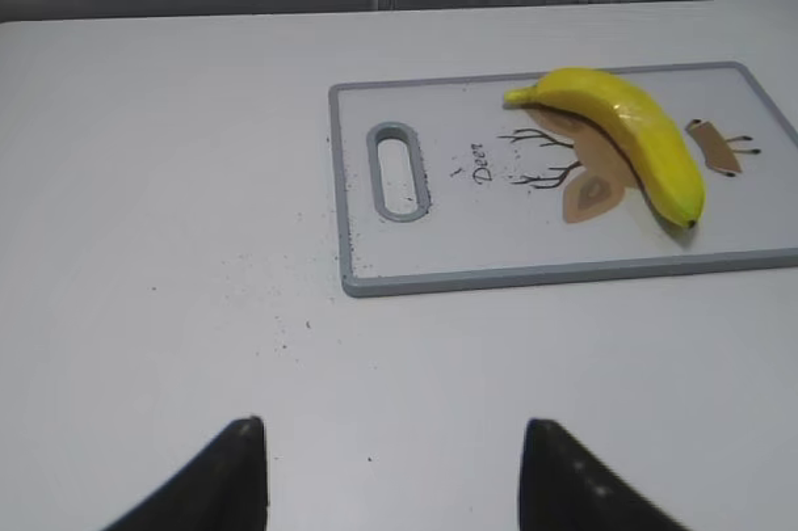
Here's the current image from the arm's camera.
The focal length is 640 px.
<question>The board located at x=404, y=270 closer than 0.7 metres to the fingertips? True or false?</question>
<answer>true</answer>
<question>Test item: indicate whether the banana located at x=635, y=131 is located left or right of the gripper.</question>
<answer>right</answer>
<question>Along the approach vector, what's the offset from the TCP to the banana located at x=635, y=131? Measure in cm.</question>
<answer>36.6 centimetres</answer>
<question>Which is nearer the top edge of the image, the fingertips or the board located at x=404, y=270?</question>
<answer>the board located at x=404, y=270</answer>
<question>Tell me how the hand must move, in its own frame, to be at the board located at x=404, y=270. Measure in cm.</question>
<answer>right by 1.1 centimetres, then down by 5.9 centimetres, then forward by 29.8 centimetres</answer>
